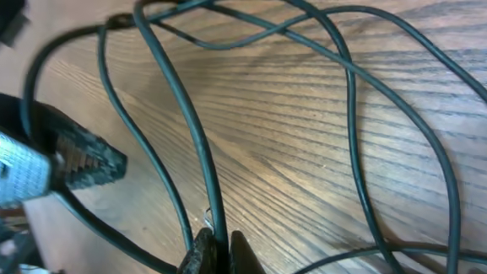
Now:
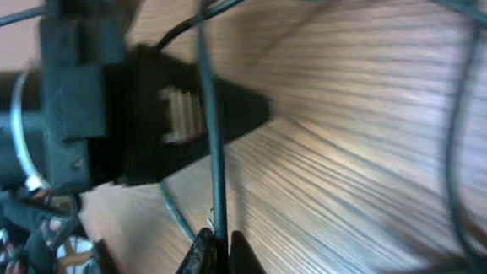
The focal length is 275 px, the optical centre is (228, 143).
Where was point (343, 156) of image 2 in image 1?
[310, 203]
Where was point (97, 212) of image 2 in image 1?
[58, 238]
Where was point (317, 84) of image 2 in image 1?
[289, 134]
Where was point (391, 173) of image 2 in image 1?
[352, 222]
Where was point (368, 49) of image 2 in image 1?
[334, 109]
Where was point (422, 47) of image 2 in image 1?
[378, 113]
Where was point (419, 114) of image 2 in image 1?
[376, 171]
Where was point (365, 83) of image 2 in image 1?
[331, 138]
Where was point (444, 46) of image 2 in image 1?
[395, 115]
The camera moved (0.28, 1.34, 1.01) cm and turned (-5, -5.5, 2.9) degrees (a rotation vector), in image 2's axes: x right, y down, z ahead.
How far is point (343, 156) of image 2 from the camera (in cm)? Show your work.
Match in image 1: (310, 203)
Lens distortion: small
With the camera's turn undone = (310, 203) rotated by (5, 5.5, -2.9) degrees = (341, 175)
Shift in y = 175 - 156 = 19 px
Pixels from centre = 175 - 143 = 32 px
Depth = (focal length · move down - pixels from centre · move ahead) / shift = (275 · 1.34 - 32 · 1.01) / 19 = (368.5 - 32.32) / 19 = 336.18 / 19 = 17.7 cm
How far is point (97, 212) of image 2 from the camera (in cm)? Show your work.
Match in image 1: (58, 238)
Lens distortion: small
With the camera's turn undone = (58, 238) rotated by (5, 5.5, -2.9) degrees = (100, 215)
Shift in x = 100 - 97 = 3 px, too small to triangulate
Estimated depth ≈ 56.5 cm
